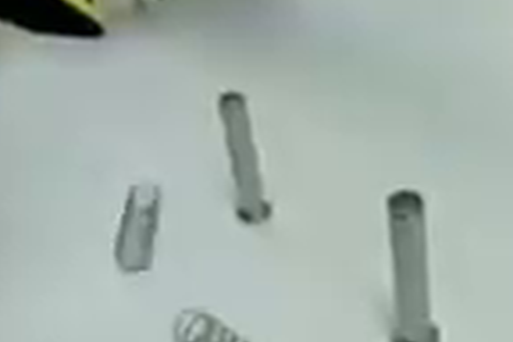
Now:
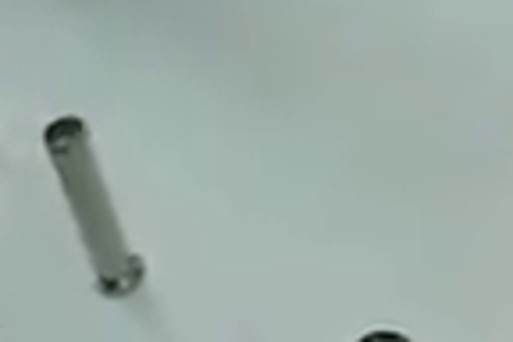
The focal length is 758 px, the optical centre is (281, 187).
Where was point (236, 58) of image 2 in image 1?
[497, 170]
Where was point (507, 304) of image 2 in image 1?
out of view
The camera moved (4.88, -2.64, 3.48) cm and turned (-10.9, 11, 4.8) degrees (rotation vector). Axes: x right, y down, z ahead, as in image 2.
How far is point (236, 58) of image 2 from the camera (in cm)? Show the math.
Match in image 1: (497, 170)
Lens distortion: too large to triangulate
Depth ≈ 31.6 cm
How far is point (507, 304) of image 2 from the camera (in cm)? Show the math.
Match in image 1: out of view, so can't triangulate
Depth ≈ 20.6 cm
